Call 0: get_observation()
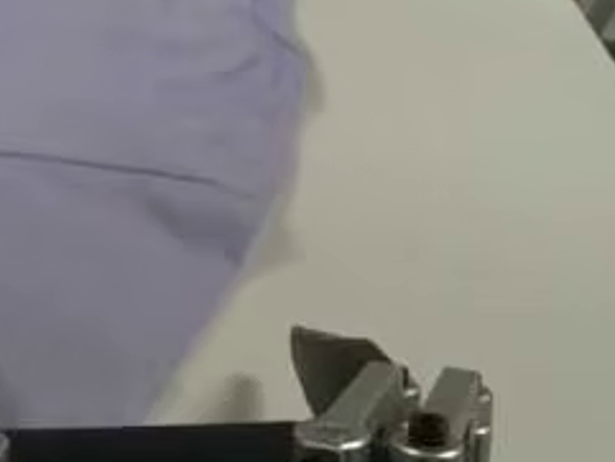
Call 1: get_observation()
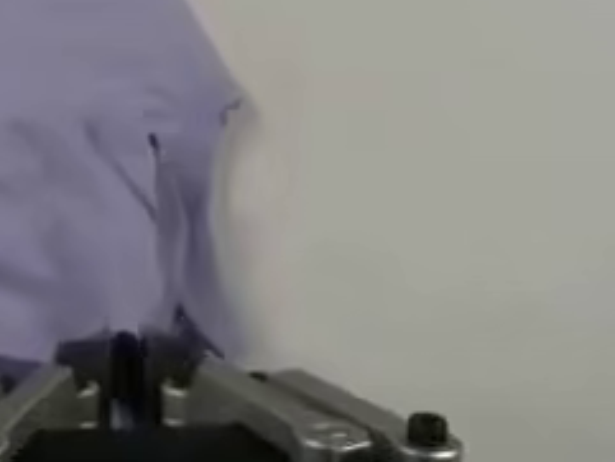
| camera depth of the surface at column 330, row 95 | 14.5 inches. |
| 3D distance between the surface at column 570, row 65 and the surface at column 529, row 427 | 8.6 inches. |
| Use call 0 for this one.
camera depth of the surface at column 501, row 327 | 11.8 inches. |
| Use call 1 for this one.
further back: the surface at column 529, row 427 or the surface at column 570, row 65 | The surface at column 570, row 65. |
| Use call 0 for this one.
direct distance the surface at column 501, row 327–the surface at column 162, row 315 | 4.6 inches. |
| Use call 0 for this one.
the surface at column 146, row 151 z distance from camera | 12.5 inches. |
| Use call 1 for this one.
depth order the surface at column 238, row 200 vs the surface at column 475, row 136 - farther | The surface at column 475, row 136. |
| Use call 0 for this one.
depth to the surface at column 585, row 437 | 10.7 inches. |
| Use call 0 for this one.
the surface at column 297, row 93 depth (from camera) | 15.1 inches. |
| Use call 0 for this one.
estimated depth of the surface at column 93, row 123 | 12.7 inches. |
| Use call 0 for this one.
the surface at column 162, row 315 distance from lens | 10.2 inches. |
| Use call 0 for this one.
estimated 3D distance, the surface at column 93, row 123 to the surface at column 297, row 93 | 4.0 inches. |
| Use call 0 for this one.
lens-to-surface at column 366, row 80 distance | 16.1 inches. |
